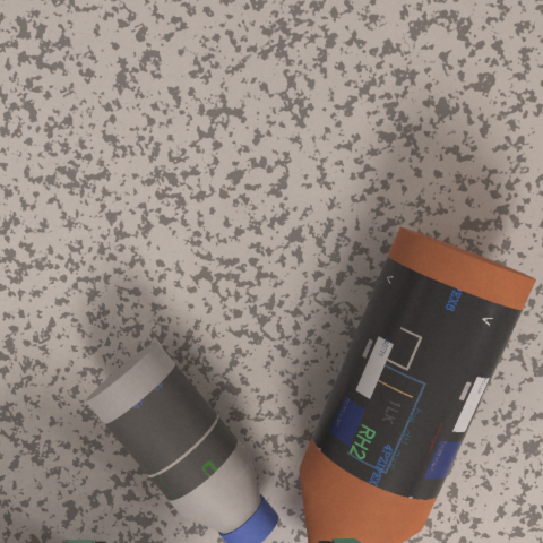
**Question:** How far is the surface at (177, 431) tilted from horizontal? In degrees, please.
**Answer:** approximately 23 degrees

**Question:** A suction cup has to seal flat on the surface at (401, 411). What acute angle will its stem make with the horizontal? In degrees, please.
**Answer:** approximately 77 degrees

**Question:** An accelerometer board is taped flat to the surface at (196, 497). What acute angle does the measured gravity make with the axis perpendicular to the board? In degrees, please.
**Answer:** approximately 10 degrees

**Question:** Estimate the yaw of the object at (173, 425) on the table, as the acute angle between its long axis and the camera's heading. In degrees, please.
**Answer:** approximately 42 degrees

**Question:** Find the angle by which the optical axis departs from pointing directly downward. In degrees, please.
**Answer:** approximately 9 degrees

